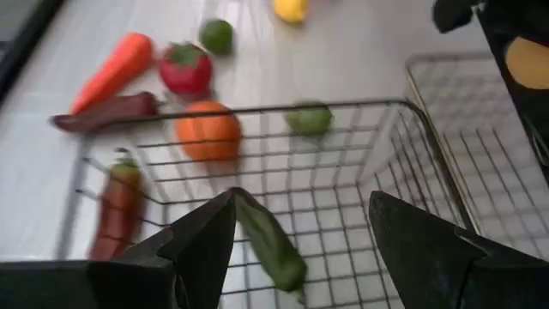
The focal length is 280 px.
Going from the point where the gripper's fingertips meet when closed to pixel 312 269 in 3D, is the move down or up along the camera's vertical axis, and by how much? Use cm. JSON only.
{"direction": "down", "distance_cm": 9.9}

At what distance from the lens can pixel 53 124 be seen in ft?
1.083

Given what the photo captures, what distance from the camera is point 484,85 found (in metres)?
0.425

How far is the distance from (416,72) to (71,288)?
488 millimetres

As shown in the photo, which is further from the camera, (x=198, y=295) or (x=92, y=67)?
(x=92, y=67)

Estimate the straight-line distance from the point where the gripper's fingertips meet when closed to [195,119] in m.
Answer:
0.207

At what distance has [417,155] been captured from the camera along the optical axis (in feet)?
1.187

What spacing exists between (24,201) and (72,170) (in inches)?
2.16

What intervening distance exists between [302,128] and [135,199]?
0.204 meters

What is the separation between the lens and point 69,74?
1.277 feet

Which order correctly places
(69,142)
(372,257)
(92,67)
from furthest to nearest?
(92,67)
(69,142)
(372,257)

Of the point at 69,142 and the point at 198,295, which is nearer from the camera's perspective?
the point at 198,295

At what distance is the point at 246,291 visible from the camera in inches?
10.97

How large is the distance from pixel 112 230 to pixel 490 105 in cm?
51.8

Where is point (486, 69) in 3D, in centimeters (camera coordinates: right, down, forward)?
(33.7, -14.0, 44.2)

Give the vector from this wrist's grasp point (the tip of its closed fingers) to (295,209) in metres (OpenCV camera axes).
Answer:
(0.011, 0.041, 0.212)

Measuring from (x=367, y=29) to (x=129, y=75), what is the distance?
38.3cm

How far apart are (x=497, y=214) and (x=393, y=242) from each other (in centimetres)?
33.6

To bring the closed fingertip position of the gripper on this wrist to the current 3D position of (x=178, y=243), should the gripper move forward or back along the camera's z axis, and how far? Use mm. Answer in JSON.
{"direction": "back", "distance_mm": 44}

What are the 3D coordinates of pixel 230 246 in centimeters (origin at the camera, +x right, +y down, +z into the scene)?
(-1.6, 3.1, 9.6)

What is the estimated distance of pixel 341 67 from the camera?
426 millimetres

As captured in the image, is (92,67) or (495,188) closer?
(495,188)

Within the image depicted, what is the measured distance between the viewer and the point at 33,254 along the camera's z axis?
11.08 inches

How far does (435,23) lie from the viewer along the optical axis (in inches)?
7.79

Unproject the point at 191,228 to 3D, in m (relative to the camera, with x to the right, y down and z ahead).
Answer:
(-0.023, 0.019, 0.074)

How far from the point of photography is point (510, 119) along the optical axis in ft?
1.307

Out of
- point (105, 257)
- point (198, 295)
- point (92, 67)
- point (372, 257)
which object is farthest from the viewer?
point (92, 67)
